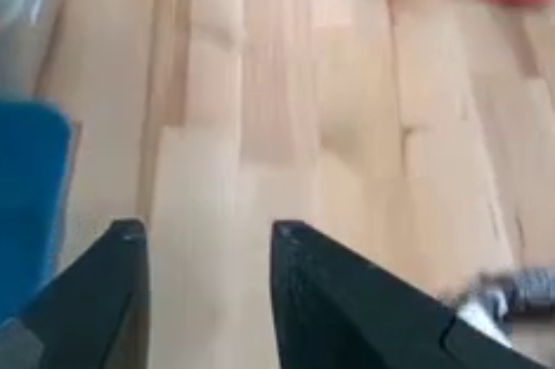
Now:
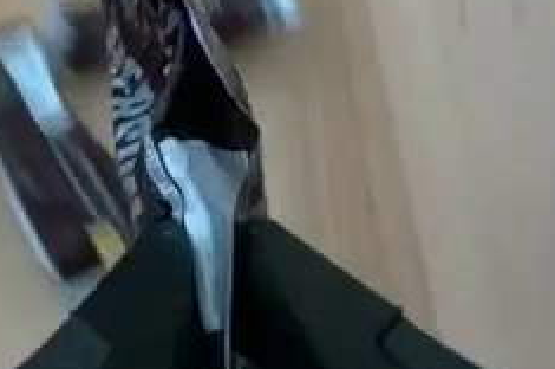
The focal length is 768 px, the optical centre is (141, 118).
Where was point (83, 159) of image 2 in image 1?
out of view
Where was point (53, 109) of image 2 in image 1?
hidden
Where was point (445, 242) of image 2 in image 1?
out of view
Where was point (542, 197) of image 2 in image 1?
out of view
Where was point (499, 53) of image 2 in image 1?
out of view
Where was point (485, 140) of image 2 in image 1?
out of view
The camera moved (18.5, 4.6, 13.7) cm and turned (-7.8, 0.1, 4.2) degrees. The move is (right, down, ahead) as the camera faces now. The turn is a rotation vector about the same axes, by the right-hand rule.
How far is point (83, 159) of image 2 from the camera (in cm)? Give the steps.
Same point in image 1: out of view, so can't triangulate
Depth by eye ≈ 19.2 cm
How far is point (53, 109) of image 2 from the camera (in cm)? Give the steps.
Same point in image 1: hidden, so can't triangulate
Depth by eye ≈ 20.0 cm
